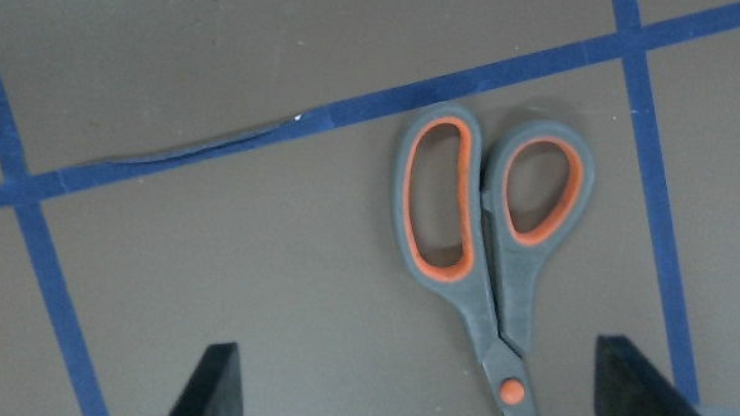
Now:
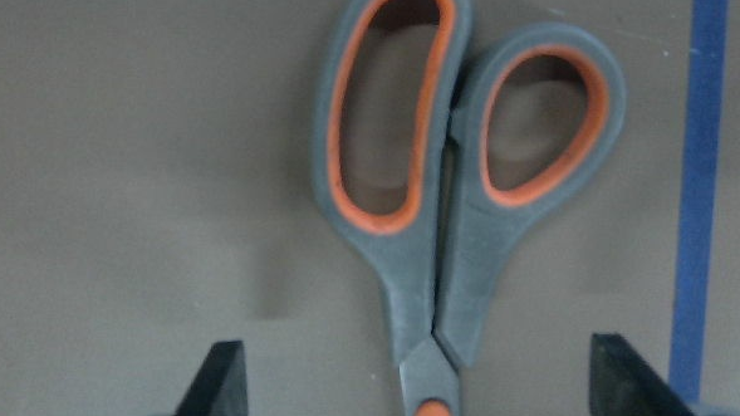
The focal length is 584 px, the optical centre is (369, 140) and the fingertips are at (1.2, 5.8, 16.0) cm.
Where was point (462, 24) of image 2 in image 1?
[476, 140]
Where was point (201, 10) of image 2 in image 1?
[304, 163]
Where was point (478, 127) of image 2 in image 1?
[500, 200]
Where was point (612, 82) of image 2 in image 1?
[581, 152]
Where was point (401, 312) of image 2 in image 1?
[476, 327]
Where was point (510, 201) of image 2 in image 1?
[532, 241]
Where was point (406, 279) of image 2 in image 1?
[475, 306]
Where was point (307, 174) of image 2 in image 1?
[396, 254]
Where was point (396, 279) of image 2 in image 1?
[468, 307]
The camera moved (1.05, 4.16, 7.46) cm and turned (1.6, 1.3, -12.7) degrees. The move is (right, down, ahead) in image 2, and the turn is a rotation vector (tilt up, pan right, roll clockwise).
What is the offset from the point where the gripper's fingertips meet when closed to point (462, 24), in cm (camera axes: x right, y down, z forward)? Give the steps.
In image 1: (476, 140)
Lens distortion: small
Corrected for the turn = (476, 140) rotated by (-1.6, -1.3, 12.7) degrees = (458, 178)
Shift in y = 178 - 24 = 154 px
Pixels from centre = 178 - 140 = 38 px
Depth = (focal length * move down - pixels from centre * move ahead) / shift = (584 * 4.16 - 38 * 7.46) / 154 = (2429.44 - 283.48) / 154 = 2145.96 / 154 = 13.9 cm
Right of the camera = (x - centre x) * depth / focal length = (462 - 369) * 13.9 / 584 = 2.2 cm
Down from the camera = (y - centre y) * depth / focal length = (24 - 140) * 13.9 / 584 = -2.8 cm
From the fingertips = (right, down, depth) - fingertips = (2.2, -2.8, 13.9) - (1.2, 5.8, 16.0) = (1.0, -8.6, -2.1) cm
Between the fingers? no
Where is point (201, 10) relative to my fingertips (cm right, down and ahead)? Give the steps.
In image 1: (304, 163)
Lens distortion: small
Corrected for the turn = (304, 163) rotated by (-1.6, -1.3, 12.7) degrees = (285, 163)
Shift in y = 163 - 10 = 153 px
Pixels from centre = 163 - 140 = 23 px
Depth = (focal length * move down - pixels from centre * move ahead) / shift = (584 * 4.16 - 23 * 7.46) / 153 = (2429.44 - 171.58) / 153 = 2257.86 / 153 = 14.8 cm
Right of the camera = (x - centre x) * depth / focal length = (201 - 369) * 14.8 / 584 = -4.3 cm
Down from the camera = (y - centre y) * depth / focal length = (10 - 140) * 14.8 / 584 = -3.3 cm
From the fingertips = (right, down, depth) - fingertips = (-4.3, -3.3, 14.8) - (1.2, 5.8, 16.0) = (-5.5, -9.1, -1.2) cm
Between the fingers? no
